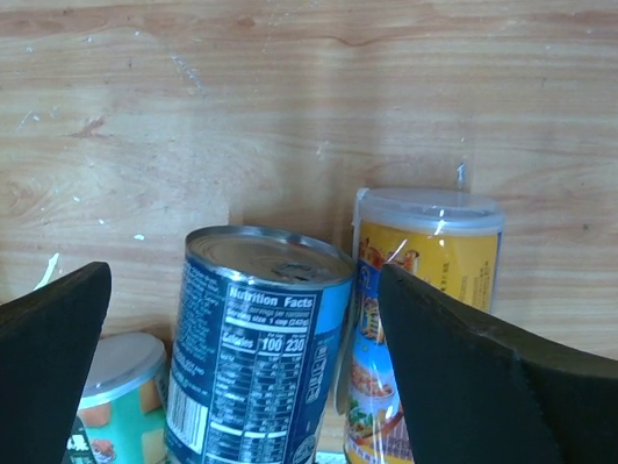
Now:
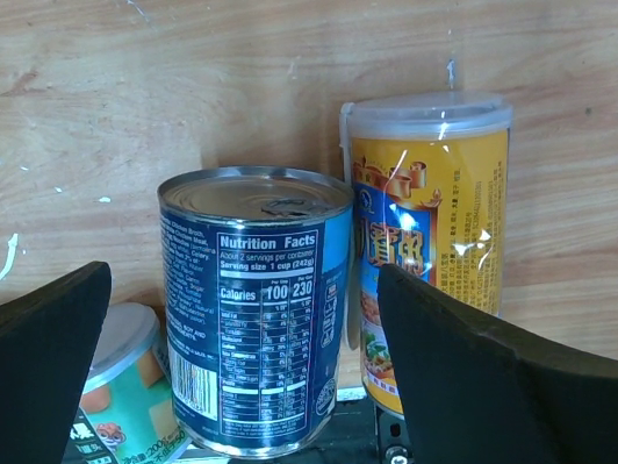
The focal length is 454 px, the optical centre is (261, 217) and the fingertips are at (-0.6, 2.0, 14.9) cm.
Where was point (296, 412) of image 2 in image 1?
[274, 460]
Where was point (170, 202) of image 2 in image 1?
[194, 250]
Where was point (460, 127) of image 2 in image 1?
[455, 226]
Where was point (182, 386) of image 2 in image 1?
[176, 417]
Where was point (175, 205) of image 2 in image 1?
[198, 253]
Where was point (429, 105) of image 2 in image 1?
[431, 202]
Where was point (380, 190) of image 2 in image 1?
[377, 269]
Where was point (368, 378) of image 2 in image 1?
[349, 444]
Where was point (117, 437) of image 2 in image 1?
[109, 455]
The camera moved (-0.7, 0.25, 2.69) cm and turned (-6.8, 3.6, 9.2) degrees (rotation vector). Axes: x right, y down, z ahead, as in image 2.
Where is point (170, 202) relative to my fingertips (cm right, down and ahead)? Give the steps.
Match in image 1: (194, 250)
Lens distortion: small
Corrected for the turn = (194, 250) rotated by (6.8, -3.6, -9.2) degrees = (167, 209)
Disparity in y = 209 - 202 = 7 px, too small to triangulate
Depth ≈ 17.7 cm
Right of the camera = (x - centre x) × depth / focal length = (170 - 261) × 17.7 / 454 = -3.5 cm
Down from the camera = (y - centre y) × depth / focal length = (202 - 217) × 17.7 / 454 = -0.6 cm
From the fingertips = (right, down, depth) - fingertips = (-3.5, -0.6, 17.7) - (-0.6, 2.0, 14.9) = (-2.9, -2.6, 2.8) cm
Would closing now pinch that exact spot? no
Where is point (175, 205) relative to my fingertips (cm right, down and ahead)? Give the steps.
Match in image 1: (198, 253)
Lens distortion: small
Corrected for the turn = (198, 253) rotated by (6.8, -3.6, -9.2) degrees = (171, 211)
Disparity in y = 211 - 205 = 6 px, too small to triangulate
Depth ≈ 17.4 cm
Right of the camera = (x - centre x) × depth / focal length = (175 - 261) × 17.4 / 454 = -3.3 cm
Down from the camera = (y - centre y) × depth / focal length = (205 - 217) × 17.4 / 454 = -0.5 cm
From the fingertips = (right, down, depth) - fingertips = (-3.3, -0.5, 17.4) - (-0.6, 2.0, 14.9) = (-2.7, -2.5, 2.5) cm
Would closing now pinch that exact spot? no
